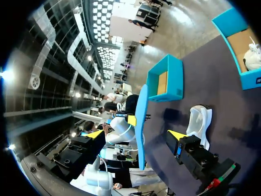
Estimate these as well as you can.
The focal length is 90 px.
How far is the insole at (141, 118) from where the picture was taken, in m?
roughly 0.206 meters
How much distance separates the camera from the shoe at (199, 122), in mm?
roughly 316 millimeters
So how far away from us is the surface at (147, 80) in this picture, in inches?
roughly 33.2 inches
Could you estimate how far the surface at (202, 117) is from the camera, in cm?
roughly 30.9 centimeters
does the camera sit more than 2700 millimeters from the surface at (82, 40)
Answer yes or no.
yes
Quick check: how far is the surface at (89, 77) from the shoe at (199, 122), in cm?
roughly 741.1 centimeters
